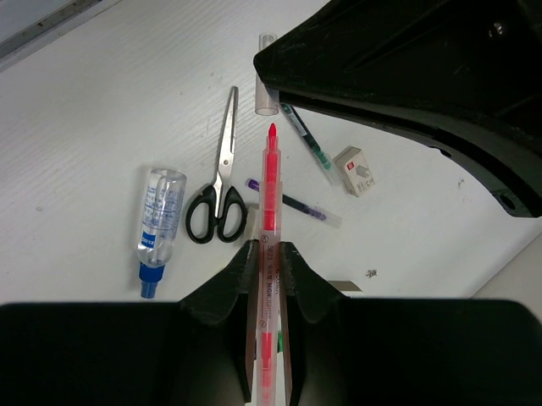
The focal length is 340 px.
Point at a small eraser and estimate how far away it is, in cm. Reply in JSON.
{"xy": [351, 162], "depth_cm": 37.9}
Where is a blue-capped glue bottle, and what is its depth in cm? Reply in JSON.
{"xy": [164, 194], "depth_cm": 28.5}
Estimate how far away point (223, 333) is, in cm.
5.8
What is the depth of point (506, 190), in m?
0.125
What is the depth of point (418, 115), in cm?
11.1
